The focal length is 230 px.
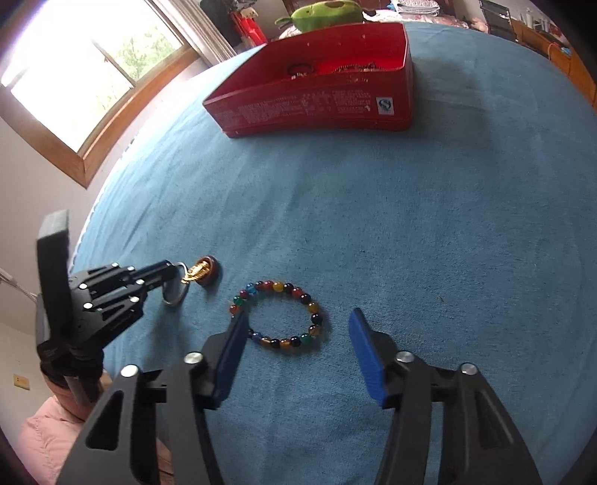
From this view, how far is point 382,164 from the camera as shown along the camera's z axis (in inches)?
7.05

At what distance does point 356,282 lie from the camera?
0.153 metres

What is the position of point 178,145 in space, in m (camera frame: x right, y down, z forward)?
(-0.227, -0.206, 0.357)

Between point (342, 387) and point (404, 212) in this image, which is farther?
point (404, 212)

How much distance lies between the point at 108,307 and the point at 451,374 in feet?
0.782

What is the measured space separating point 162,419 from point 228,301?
0.509ft

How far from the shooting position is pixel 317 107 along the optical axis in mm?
196

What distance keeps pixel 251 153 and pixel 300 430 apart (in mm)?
278

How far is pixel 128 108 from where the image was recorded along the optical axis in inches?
39.04

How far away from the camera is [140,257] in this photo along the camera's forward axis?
0.888ft

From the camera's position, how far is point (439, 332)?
0.120 m

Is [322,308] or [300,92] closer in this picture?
[322,308]

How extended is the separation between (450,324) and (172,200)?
34.2cm

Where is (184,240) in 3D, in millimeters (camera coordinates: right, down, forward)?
(-130, -16, 240)

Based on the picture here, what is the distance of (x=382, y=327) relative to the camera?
13.6 cm

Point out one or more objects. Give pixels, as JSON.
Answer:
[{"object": "bead bracelet", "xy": [280, 315]}, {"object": "window", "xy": [75, 75]}, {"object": "green plush toy", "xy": [328, 13]}]

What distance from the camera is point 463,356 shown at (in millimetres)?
107

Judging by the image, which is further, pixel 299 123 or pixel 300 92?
pixel 299 123
